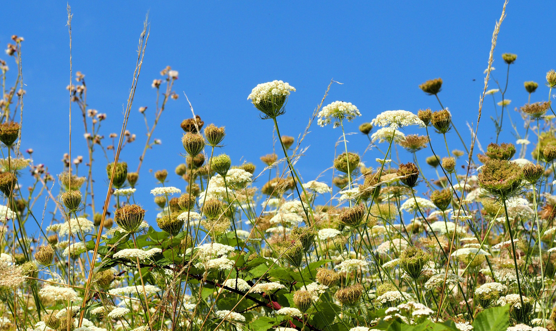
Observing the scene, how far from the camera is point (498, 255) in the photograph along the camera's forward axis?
15.2ft

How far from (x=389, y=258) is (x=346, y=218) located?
1450 mm

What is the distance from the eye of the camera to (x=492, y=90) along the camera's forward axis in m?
7.20

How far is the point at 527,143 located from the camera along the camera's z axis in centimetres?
699

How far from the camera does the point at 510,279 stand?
3550 mm

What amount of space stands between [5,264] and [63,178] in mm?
2516

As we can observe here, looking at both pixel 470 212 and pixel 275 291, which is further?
pixel 470 212

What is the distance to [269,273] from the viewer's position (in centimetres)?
284

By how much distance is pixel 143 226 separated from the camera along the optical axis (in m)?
2.83

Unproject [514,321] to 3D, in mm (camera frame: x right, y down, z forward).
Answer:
(1448, 958, 3006)

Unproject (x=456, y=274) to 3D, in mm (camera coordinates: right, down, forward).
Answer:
(1157, 710, 3184)

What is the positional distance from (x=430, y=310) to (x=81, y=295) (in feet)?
7.74

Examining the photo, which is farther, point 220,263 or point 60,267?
point 60,267

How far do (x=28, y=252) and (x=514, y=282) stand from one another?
3.87 metres

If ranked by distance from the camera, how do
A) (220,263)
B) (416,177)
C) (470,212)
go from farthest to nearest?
(470,212)
(416,177)
(220,263)

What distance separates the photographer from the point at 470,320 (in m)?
3.11

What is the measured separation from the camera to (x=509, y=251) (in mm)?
4102

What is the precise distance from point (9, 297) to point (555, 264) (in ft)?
14.3

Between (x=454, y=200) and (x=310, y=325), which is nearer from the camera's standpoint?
(x=310, y=325)

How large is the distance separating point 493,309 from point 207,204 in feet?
7.58

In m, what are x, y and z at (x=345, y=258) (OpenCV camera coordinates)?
(0.56, 0.77, 4.07)

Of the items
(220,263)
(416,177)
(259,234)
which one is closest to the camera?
(220,263)

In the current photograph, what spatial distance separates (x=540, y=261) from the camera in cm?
320
